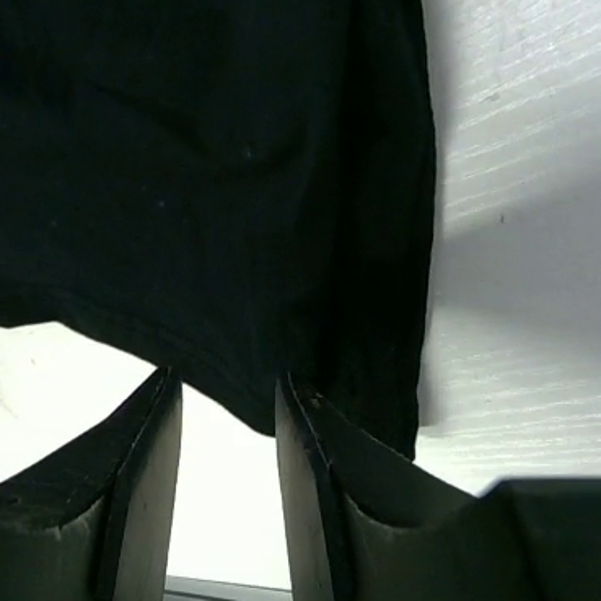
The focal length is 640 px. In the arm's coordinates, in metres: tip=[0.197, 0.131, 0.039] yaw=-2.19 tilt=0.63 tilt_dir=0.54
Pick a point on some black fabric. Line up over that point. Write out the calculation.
Black fabric: at (132, 124)
Spot straight below the gripper: (266, 323)
Gap right in the picture ≈ -0.041 m
Gap up in the picture ≈ 0.043 m
Picture right, in the arm's axes = (cos(yaw), sin(yaw)) = (cos(-2.19), sin(-2.19)) = (-0.580, -0.814)
Picture up, in the arm's axes = (-sin(yaw), cos(yaw)) = (0.814, -0.580)
Move = gap right * picture right + gap up * picture up = -0.041 * (-0.580, -0.814) + 0.043 * (0.814, -0.580) = (0.059, 0.008) m
Goal = tip + move = (0.197, 0.131) + (0.059, 0.008) = (0.256, 0.139) m
Length of the move = sqrt(0.059^2 + 0.008^2) = 0.060 m
Lined up to begin with (within 0.02 m)? 0.060 >= 0.02, so no
